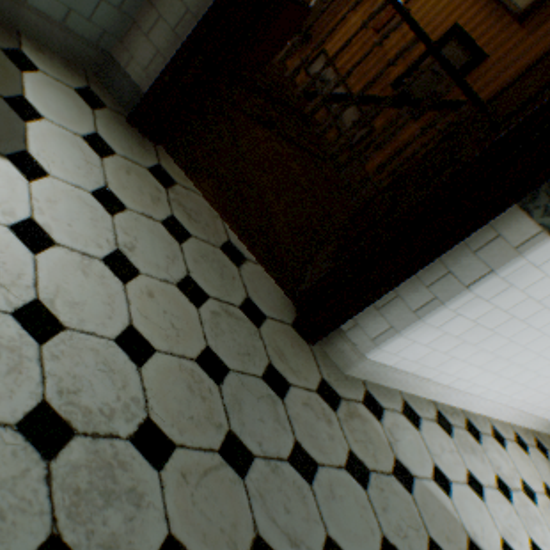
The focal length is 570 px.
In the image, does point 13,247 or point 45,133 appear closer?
point 13,247

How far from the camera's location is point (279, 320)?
10.2 ft

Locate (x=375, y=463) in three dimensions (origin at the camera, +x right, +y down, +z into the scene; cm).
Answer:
(48, 96, 291)

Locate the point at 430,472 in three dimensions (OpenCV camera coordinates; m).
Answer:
(0.84, 1.12, 3.29)

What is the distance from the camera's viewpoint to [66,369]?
1.81 m

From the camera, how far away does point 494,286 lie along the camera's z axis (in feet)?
9.78

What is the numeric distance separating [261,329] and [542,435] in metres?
3.49

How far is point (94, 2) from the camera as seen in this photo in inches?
118

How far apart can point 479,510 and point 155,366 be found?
2339 mm

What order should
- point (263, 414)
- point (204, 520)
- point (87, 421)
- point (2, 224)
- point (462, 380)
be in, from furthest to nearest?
point (462, 380), point (263, 414), point (2, 224), point (204, 520), point (87, 421)

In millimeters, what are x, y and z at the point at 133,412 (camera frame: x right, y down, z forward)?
(-502, 487, 1915)

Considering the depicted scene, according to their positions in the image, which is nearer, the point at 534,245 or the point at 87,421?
the point at 87,421

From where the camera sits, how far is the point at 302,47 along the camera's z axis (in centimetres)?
972

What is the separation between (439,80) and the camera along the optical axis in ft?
25.3

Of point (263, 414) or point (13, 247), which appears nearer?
point (13, 247)

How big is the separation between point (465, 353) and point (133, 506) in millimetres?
2416

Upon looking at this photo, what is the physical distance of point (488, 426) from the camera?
443cm

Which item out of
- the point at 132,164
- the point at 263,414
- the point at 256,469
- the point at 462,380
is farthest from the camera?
the point at 462,380

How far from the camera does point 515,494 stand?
4.00 metres

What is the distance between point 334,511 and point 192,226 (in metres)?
1.58

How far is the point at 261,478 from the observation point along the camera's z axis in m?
2.21

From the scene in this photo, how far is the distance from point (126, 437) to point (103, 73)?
230 cm

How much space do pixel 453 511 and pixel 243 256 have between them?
181 centimetres
